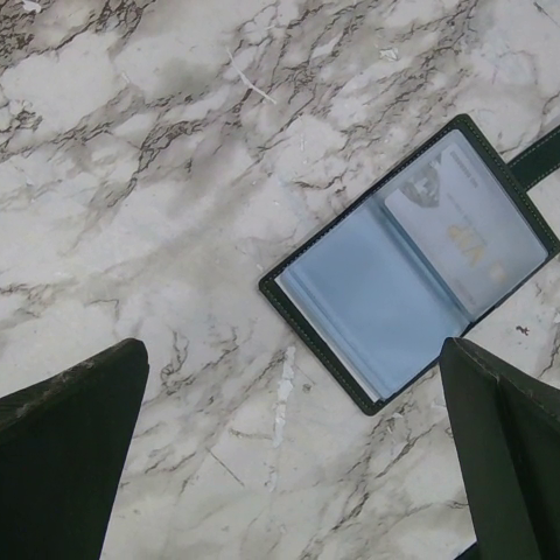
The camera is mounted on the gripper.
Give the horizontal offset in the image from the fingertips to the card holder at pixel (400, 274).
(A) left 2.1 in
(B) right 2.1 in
B
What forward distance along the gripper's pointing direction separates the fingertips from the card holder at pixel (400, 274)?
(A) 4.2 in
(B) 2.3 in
A
